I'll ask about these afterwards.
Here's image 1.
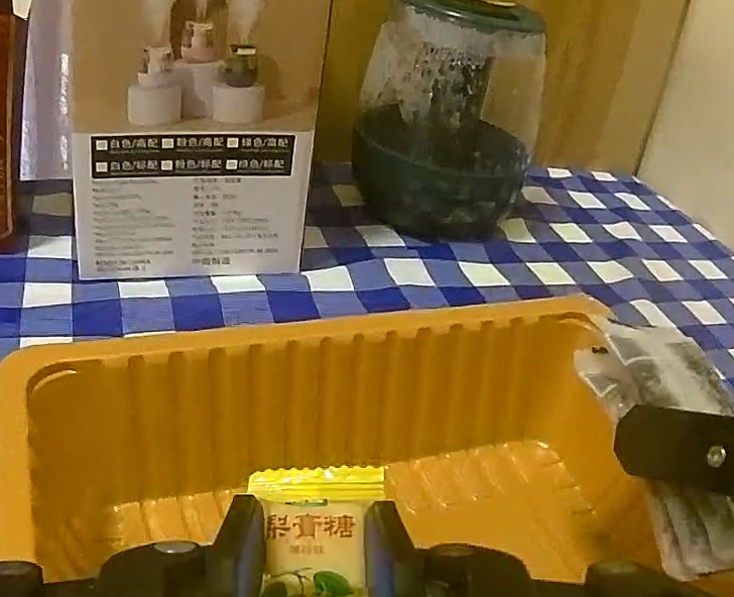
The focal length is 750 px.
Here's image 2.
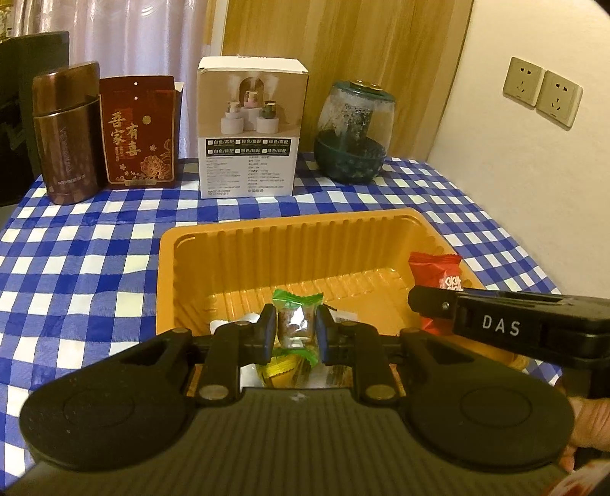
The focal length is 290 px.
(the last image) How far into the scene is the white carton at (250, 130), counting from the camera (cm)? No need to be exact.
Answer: I'd estimate 34 cm.
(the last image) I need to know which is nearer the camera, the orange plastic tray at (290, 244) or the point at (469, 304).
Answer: The closer one is the point at (469, 304).
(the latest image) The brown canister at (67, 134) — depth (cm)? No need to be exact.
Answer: Depth: 27 cm.
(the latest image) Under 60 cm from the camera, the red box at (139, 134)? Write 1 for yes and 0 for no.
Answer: 1
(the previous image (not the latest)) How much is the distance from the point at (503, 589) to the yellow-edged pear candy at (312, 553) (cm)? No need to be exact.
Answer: Roughly 6 cm in a straight line.
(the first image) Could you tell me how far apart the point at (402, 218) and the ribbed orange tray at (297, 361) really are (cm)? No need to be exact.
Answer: Roughly 24 cm in a straight line.
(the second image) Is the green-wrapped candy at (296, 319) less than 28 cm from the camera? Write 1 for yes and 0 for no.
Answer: 1
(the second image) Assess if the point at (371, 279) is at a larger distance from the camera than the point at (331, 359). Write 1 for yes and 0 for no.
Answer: 1
